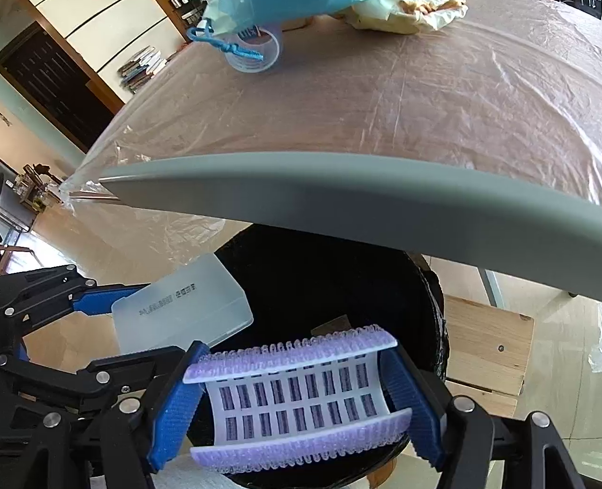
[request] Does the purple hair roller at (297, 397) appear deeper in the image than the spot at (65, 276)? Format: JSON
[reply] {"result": false}
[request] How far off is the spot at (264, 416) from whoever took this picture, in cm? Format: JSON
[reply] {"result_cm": 8.4}
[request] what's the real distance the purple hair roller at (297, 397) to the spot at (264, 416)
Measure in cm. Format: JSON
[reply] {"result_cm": 1.3}
